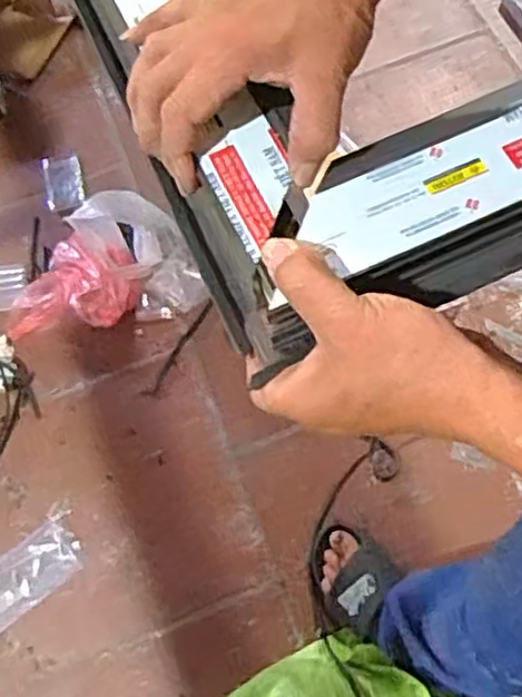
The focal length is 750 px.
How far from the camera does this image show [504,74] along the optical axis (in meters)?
1.455

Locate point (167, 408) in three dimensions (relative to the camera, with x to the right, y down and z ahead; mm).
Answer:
(-155, 94, 1269)

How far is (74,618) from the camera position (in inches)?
46.80

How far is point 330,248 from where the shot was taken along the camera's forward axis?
37.9cm

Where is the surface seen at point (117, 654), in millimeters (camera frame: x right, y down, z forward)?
(-211, 441, 1179)

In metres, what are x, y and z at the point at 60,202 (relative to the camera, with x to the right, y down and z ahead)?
(-0.383, -0.281, 1.406)

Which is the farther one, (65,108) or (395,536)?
(65,108)

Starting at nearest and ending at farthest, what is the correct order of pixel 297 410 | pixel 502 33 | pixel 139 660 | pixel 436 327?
pixel 436 327 < pixel 297 410 < pixel 139 660 < pixel 502 33

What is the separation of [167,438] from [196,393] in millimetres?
85

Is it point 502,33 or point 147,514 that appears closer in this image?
point 147,514

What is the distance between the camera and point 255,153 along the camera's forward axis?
0.401m

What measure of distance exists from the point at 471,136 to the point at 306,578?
0.904 meters

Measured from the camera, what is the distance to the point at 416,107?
4.781 feet

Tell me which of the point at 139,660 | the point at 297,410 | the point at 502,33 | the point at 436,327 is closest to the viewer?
the point at 436,327

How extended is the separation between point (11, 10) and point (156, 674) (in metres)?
1.321

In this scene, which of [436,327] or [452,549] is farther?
[452,549]

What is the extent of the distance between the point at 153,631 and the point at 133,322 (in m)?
0.483

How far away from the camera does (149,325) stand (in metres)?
1.312

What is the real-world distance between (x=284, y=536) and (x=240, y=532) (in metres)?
0.067

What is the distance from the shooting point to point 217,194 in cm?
39.3

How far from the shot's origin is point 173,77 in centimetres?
38.2

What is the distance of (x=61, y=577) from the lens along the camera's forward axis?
1.201 m

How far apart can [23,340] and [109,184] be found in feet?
1.207
